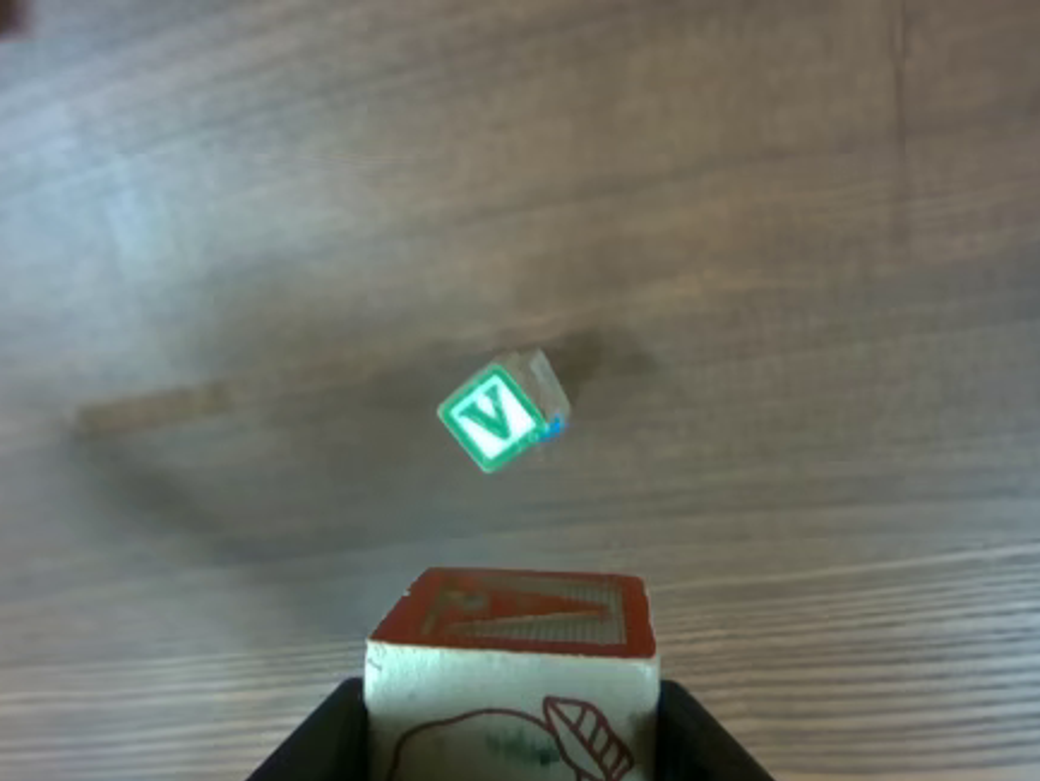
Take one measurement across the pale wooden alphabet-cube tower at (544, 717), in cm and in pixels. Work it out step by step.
True span ≈ 3.1 cm
Edges: (371, 717), (654, 717)
Span in the image = 654 - 371 = 283 px
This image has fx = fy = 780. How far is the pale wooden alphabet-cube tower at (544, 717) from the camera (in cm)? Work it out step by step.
Depth = focal length · true span / span in the image = 780 · 3.1 / 283 = 8.5 cm
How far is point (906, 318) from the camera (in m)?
0.30
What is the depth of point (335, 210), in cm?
32.3
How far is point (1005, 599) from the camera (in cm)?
32.1
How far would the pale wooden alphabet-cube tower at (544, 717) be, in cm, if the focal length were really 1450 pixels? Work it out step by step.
Depth = focal length · true span / span in the image = 1450 · 3.1 / 283 = 15.9 cm
